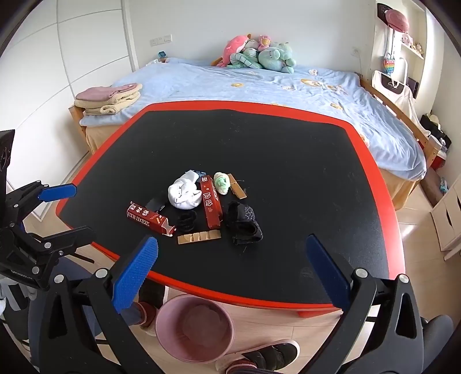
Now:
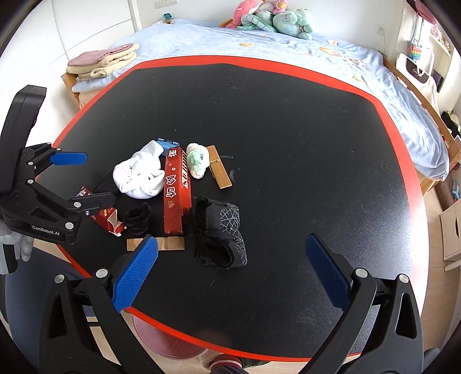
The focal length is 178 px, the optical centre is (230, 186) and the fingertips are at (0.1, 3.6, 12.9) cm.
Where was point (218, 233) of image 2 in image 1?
[245, 219]
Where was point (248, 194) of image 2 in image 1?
[258, 201]
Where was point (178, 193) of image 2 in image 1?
[214, 203]
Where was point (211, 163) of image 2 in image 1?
[231, 185]
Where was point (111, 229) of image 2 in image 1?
[164, 232]
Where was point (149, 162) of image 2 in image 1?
[191, 185]
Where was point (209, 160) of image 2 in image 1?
[229, 183]
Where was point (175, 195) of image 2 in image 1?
[212, 204]
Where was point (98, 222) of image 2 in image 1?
[152, 228]
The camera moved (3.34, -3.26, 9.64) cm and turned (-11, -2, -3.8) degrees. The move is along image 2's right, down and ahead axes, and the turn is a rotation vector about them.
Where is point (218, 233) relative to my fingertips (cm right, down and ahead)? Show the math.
Same point in image 1: (245, 219)
Lens distortion: small
With the camera's turn undone = (245, 219) rotated by (11, 2, 3.8) degrees = (250, 186)
Disparity in y = 186 − 233 = -47 px
Pixels from centre = 186 − 186 = 0 px
Depth = (focal length × move down − pixels from centre × move ahead) / disparity = (178 × (-3.26) − 0 × 9.64) / (-47) = (-580.28 − 0) / (-47) = -580.28 / (-47) = 12.3 cm
Right of the camera = (x − centre x) × depth / focal length = (218 − 230) × 12.3 / 178 = -0.8 cm
Down from the camera = (y − centre y) × depth / focal length = (233 − 186) × 12.3 / 178 = 3.2 cm
From the fingertips = (right, down, depth) − fingertips = (-0.8, 3.2, 12.3) − (0.1, 3.6, 12.9) = (-0.9, -0.4, -0.6) cm
Would closing now pinch that exact spot? yes
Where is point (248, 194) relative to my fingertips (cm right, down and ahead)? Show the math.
Same point in image 1: (258, 201)
Lens distortion: small
With the camera's turn undone = (258, 201) rotated by (11, 2, 3.8) degrees = (265, 169)
Disparity in y = 169 − 194 = -25 px
Pixels from centre = 169 − 186 = -17 px
Depth = (focal length × move down − pixels from centre × move ahead) / disparity = (178 × (-3.26) − (-17) × 9.64) / (-25) = (-580.28 − (-163.88)) / (-25) = -416.4 / (-25) = 16.7 cm
Right of the camera = (x − centre x) × depth / focal length = (248 − 230) × 16.7 / 178 = 1.7 cm
Down from the camera = (y − centre y) × depth / focal length = (194 − 186) × 16.7 / 178 = 0.8 cm
From the fingertips = (right, down, depth) − fingertips = (1.7, 0.8, 16.7) − (0.1, 3.6, 12.9) = (1.6, -2.8, 3.8) cm
Would closing now pinch that exact spot? no
